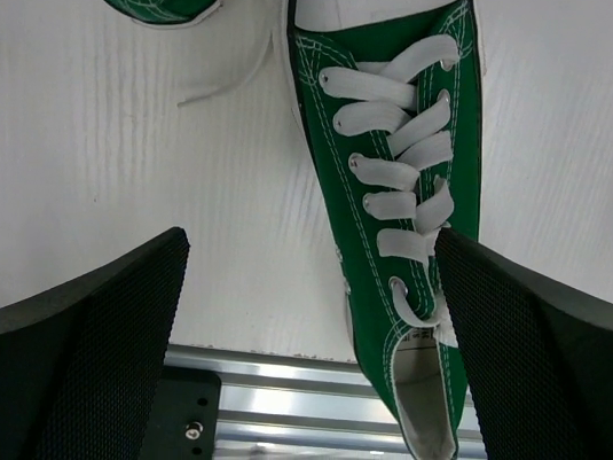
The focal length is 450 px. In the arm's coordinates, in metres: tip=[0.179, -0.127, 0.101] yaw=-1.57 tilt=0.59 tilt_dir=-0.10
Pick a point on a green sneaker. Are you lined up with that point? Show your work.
Green sneaker: at (379, 38)
Where the gripper would land: (300, 171)
Error right in the image ≈ 0.029 m
Error up in the image ≈ 0.066 m
Image right, in the arm's axes = (cos(yaw), sin(yaw)) = (cos(-1.57), sin(-1.57)) = (0.001, -1.000)
Image up, in the arm's axes = (-sin(yaw), cos(yaw)) = (1.000, 0.001)
Move = error right × image right + error up × image up = 0.029 × (0.001, -1.000) + 0.066 × (1.000, 0.001) = (0.066, -0.029) m
New position = tip + move = (0.179, -0.127) + (0.066, -0.029) = (0.245, -0.156) m
Length of the move = √(0.066² + (-0.029)²) = 0.072 m
Lined up (within 0.02 m)? 0.072 ≥ 0.02, so no
